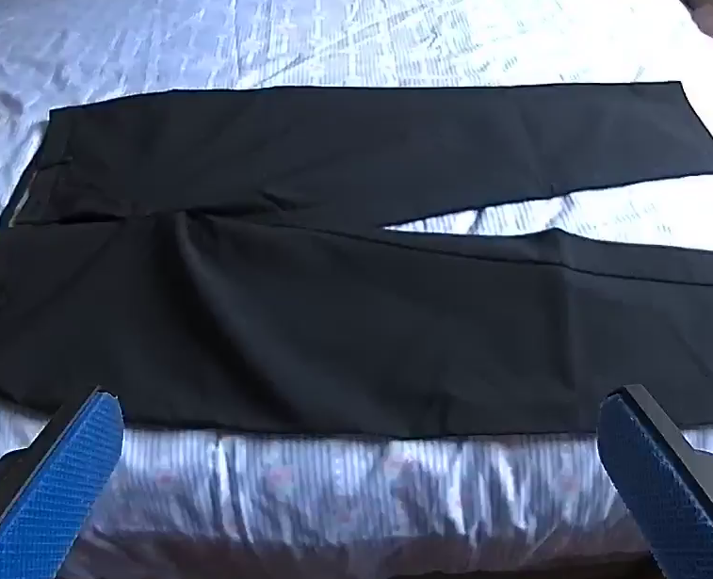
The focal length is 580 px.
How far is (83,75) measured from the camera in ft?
2.693

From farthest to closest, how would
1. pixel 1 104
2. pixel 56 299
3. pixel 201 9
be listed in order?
pixel 201 9
pixel 1 104
pixel 56 299

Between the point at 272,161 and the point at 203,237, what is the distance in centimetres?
13.8

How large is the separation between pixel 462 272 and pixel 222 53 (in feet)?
1.767

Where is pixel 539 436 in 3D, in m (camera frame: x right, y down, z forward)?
(0.159, 0.132, 0.483)

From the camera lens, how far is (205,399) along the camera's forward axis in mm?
500

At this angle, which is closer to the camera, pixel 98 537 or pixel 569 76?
pixel 98 537

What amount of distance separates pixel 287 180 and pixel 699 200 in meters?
0.490

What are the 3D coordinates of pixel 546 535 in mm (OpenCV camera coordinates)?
(177, 237, 497)

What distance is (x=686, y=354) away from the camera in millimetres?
498

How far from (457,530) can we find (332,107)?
519 millimetres

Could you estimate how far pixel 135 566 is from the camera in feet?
1.815

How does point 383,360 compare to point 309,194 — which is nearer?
point 383,360

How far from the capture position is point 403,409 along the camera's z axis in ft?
1.628

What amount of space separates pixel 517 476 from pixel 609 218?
0.299m

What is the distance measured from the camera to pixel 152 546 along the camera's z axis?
0.516 metres

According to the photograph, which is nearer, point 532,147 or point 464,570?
point 464,570

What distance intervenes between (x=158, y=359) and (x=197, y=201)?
0.626ft

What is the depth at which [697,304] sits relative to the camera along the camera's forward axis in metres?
0.523

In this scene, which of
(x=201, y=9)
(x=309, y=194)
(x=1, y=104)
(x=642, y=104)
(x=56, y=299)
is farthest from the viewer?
(x=201, y=9)

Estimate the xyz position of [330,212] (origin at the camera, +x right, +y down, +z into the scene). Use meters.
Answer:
(-0.028, -0.081, 0.608)

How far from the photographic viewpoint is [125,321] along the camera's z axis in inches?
21.34

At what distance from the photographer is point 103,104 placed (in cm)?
74.4
